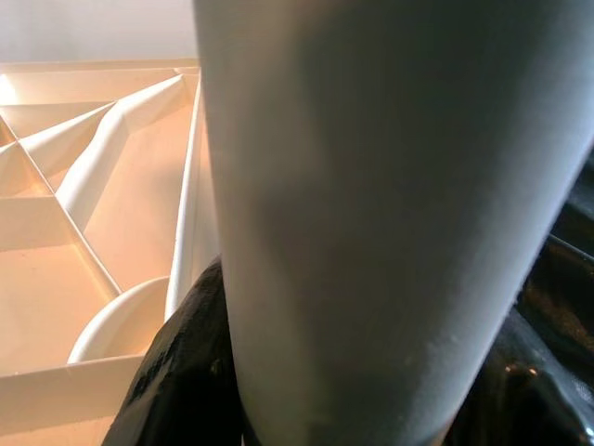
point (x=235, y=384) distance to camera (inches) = 2.5
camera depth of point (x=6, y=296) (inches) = 5.5
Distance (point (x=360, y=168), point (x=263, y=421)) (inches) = 1.7
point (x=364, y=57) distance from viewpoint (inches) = 1.6
